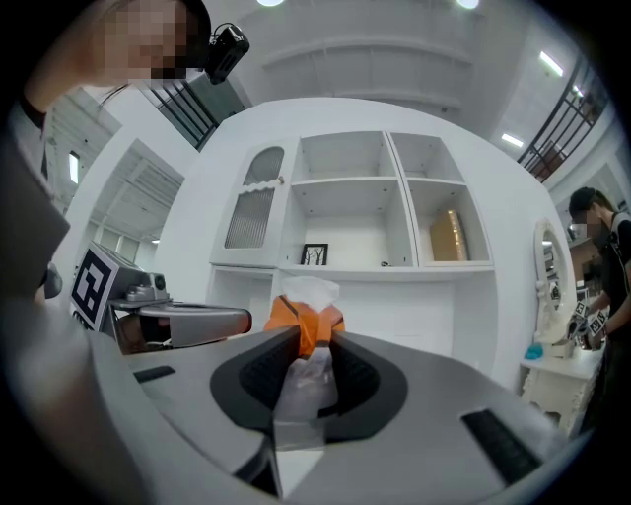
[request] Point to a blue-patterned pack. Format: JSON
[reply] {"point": null}
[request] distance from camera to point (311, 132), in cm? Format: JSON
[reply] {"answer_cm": 98.1}
